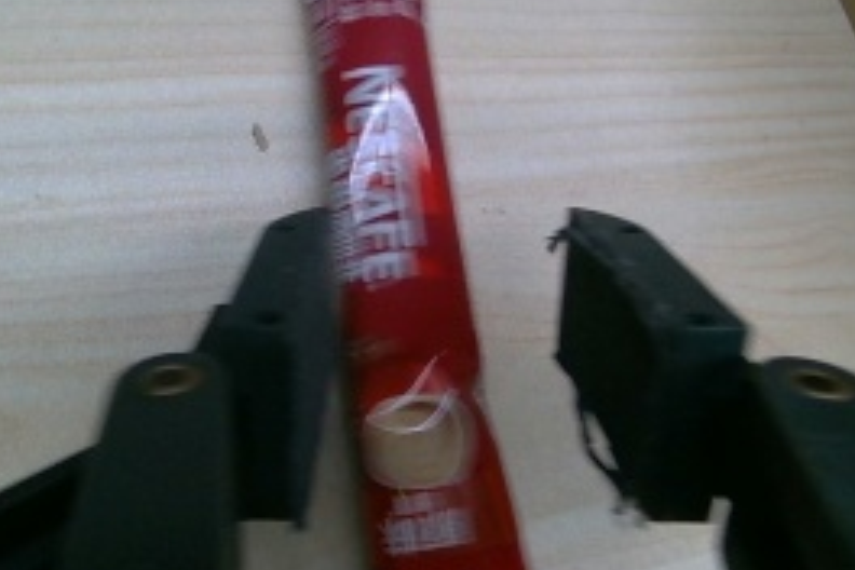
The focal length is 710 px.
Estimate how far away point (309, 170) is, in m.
0.129
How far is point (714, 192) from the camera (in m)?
0.143
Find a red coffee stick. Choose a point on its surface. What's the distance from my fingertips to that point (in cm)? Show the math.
Where the fingertips would meet: pixel (448, 280), depth ≈ 11.4 cm
Red coffee stick: pixel (438, 506), depth ≈ 9.7 cm
Forward = object depth - fingertip depth = 9.7 - 11.4 = -1.7 cm
Right of the fingertips ≈ -0.3 cm
Down from the fingertips ≈ 3.0 cm
Distance = √(forward² + right² + down²) = √((-1.7)² + (-0.3)² + 3.0²) = 3.5 cm
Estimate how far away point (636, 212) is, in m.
0.138
